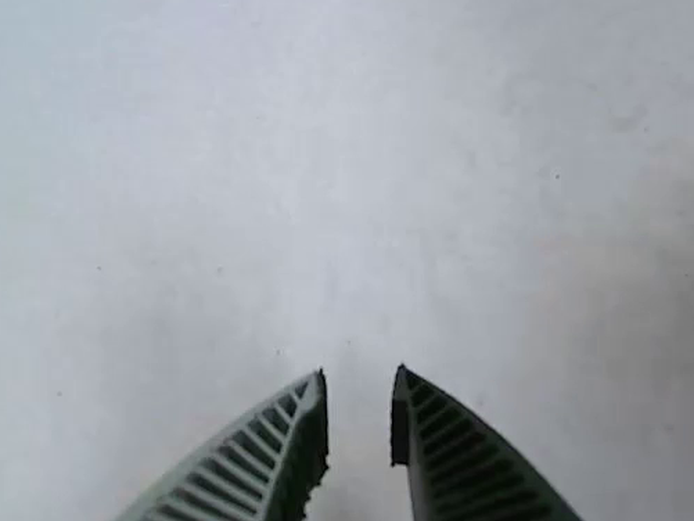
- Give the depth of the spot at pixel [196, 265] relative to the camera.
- 0.222 m.
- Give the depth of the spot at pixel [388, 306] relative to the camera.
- 0.201 m.
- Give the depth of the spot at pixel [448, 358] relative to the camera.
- 0.192 m.
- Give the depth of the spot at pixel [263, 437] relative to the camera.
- 0.109 m.
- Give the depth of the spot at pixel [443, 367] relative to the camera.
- 0.191 m.
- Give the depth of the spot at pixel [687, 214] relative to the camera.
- 0.187 m.
